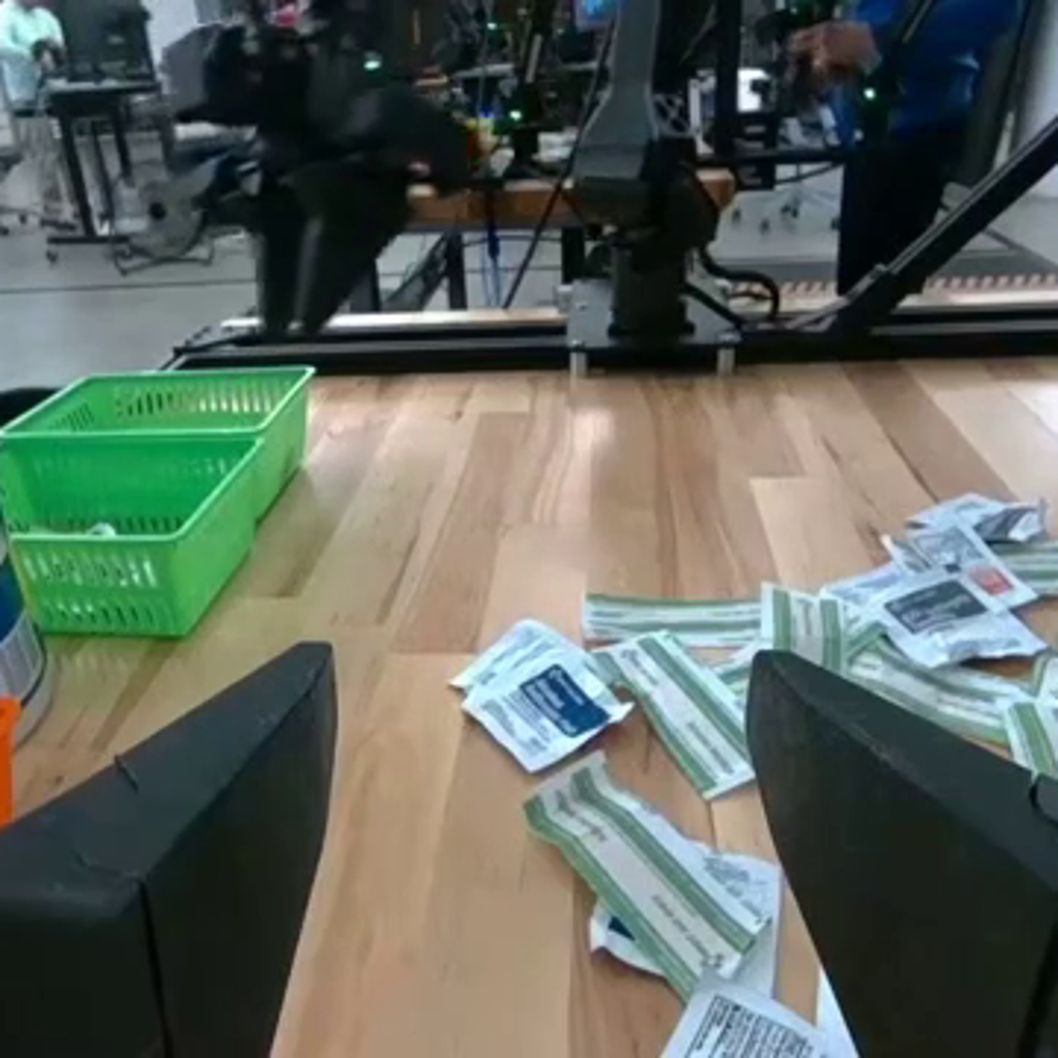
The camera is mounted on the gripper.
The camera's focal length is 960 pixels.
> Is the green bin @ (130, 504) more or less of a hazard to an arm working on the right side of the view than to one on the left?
less
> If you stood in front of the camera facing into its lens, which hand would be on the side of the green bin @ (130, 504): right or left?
right
